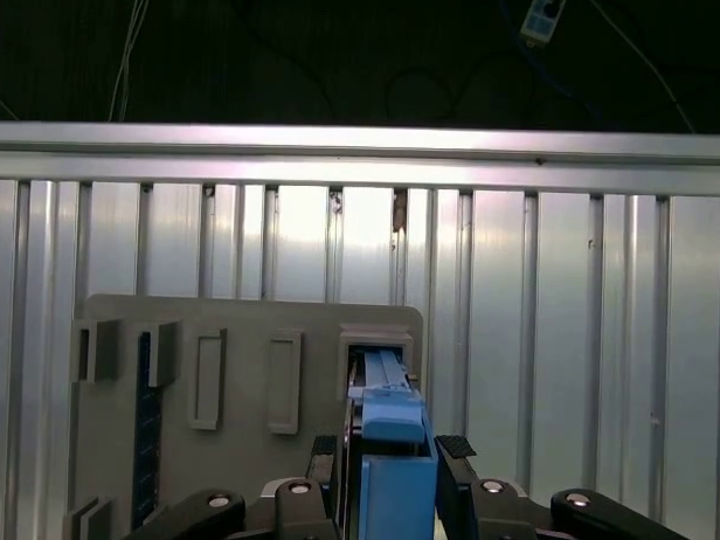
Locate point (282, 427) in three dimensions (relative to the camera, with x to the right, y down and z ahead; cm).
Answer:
(-4.5, 9.0, 26.4)

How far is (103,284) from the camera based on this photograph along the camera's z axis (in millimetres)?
288

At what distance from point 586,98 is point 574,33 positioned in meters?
0.162

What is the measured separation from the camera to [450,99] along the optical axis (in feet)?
3.684

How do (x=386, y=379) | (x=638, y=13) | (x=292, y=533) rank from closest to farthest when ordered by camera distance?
(x=292, y=533)
(x=386, y=379)
(x=638, y=13)

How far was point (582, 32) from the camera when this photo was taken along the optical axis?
112.0 centimetres

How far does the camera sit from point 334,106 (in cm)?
113.1

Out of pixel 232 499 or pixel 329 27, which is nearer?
pixel 232 499

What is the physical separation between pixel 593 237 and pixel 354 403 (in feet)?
0.687

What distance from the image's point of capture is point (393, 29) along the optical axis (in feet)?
3.712

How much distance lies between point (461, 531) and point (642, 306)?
22.2 cm

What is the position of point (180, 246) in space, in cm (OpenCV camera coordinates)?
(-11.2, -1.5, 28.8)

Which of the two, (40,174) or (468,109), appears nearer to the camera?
(40,174)

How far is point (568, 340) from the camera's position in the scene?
281 mm

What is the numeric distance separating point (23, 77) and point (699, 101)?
5.508 feet

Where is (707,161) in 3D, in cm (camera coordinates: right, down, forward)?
(21.1, -6.6, 28.0)

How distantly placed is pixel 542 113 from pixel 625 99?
20.3cm

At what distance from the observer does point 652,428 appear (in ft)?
0.913

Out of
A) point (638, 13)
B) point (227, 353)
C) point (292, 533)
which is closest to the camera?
point (292, 533)

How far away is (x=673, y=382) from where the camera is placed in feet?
0.914

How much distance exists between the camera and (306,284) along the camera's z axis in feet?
0.936

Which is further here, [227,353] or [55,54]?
[55,54]

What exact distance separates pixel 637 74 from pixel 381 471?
130.5 centimetres
